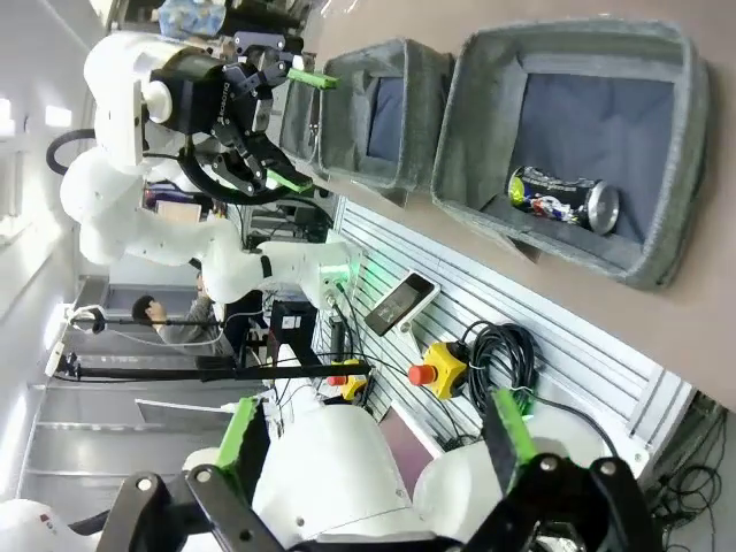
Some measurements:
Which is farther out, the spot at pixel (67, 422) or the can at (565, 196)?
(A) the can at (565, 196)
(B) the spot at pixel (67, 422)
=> B
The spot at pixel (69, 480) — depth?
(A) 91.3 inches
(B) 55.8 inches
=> A
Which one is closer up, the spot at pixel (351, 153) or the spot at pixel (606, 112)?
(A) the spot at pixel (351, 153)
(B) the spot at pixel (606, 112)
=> B
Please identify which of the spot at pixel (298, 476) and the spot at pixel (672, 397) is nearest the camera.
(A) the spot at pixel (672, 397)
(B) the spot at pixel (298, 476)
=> B
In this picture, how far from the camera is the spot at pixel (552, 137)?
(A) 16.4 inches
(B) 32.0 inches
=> A
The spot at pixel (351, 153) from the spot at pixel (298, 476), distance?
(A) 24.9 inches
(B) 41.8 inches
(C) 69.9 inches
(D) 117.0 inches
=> A
